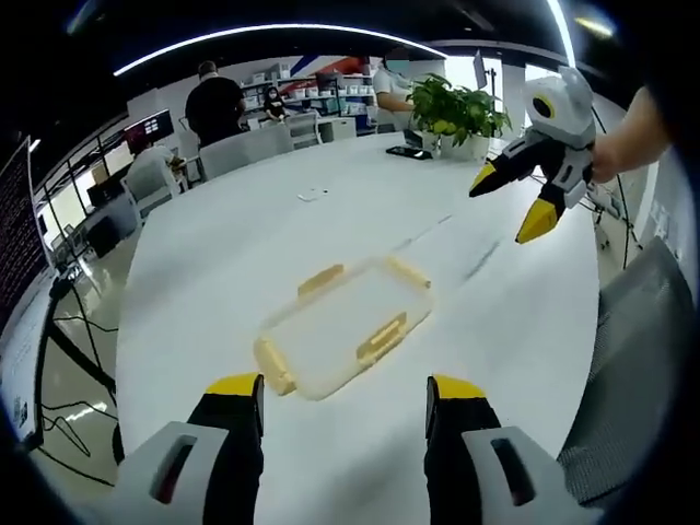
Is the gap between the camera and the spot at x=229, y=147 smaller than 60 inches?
yes
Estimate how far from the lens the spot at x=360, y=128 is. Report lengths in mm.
4304 millimetres
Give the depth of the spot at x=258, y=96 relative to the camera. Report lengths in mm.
3949 millimetres
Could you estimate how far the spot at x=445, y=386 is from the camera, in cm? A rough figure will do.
9 centimetres
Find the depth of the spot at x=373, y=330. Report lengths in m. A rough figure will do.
0.23 metres
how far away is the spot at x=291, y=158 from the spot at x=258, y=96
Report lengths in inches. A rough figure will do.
199 inches
